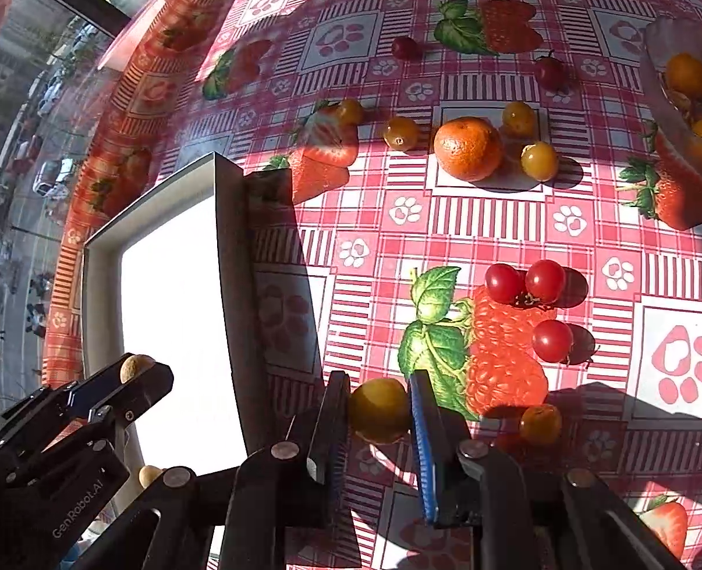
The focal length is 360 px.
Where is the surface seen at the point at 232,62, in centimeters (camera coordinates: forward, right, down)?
(32.4, -13.4, -24.4)

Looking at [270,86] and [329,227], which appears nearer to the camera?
[329,227]

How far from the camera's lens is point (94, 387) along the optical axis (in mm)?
158

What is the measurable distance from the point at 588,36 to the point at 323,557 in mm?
426

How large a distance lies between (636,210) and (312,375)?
221 millimetres

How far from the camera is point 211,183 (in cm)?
26.9

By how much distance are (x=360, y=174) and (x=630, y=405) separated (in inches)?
8.53

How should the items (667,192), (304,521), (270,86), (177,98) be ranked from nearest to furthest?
(304,521)
(667,192)
(270,86)
(177,98)

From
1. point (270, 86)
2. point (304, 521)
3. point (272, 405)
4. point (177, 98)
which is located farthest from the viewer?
point (177, 98)

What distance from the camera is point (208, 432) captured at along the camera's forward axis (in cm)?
24.0

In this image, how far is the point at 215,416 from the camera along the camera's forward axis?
239 mm

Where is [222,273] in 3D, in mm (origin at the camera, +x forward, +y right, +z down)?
(219, -82, -7)

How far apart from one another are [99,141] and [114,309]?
0.201 metres

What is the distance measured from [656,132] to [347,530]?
0.327 metres

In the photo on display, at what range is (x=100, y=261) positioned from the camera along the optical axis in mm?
315

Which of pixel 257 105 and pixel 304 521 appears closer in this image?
pixel 304 521

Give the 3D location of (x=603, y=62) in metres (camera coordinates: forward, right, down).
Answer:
(0.170, 0.175, -0.162)

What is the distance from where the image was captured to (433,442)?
77 millimetres

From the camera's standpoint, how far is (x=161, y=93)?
14.27 inches

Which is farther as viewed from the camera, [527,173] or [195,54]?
[195,54]

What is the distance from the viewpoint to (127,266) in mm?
313

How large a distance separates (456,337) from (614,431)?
0.106 meters

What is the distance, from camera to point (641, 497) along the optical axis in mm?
123
